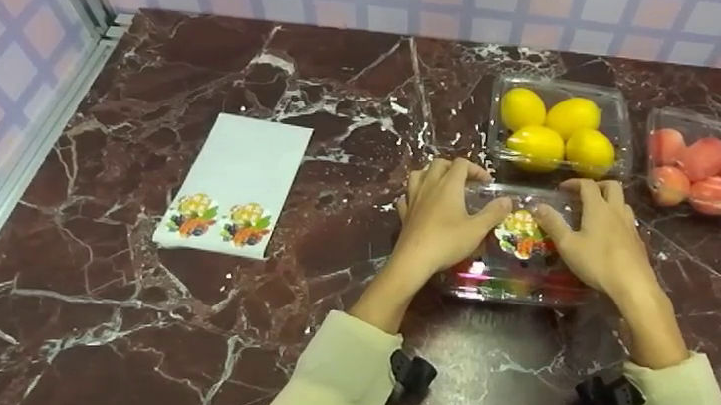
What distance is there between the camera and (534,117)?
629 millimetres

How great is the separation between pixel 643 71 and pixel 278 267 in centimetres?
59.4

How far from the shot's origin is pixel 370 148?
678mm

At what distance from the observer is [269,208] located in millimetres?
629

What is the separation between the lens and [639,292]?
0.404 m

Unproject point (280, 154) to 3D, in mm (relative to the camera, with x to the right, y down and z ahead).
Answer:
(-96, -59, 672)

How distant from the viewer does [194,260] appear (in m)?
0.604

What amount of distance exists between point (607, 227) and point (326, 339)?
268 millimetres

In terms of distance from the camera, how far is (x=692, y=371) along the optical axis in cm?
37.5

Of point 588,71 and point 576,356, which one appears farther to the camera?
point 588,71

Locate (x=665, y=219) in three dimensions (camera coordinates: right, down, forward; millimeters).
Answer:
(374, 23, 591)

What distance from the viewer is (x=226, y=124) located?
701mm

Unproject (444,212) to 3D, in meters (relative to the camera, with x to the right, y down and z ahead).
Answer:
(0.077, 0.009, 0.480)

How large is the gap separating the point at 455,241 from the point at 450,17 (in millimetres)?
430

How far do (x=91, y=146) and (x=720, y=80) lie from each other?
87.2 cm

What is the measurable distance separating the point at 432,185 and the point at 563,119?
0.235 metres

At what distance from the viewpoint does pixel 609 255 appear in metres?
0.433

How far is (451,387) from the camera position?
50.6 centimetres

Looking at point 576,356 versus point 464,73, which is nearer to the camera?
point 576,356

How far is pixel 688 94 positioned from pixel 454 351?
529 millimetres
